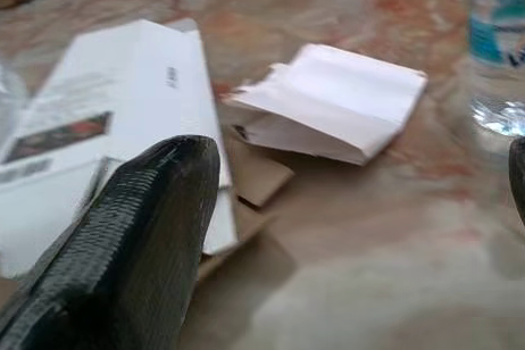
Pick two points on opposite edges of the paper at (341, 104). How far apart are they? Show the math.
Actual span ≈ 10.4 cm
Endpoints: (243, 86), (408, 117)
Span in pixels = √((408 - 243)² + (117 - 86)²) = 168 px
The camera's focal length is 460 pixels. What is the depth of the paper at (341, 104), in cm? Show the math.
Depth = focal length × actual span / span in pixels = 460 × 10.4 / 168 = 28.5 cm
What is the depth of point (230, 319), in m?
0.19
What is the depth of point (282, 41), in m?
0.42
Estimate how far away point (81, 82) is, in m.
0.31
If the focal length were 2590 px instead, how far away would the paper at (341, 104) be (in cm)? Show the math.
Depth = focal length × actual span / span in pixels = 2590 × 10.4 / 168 = 160.3 cm
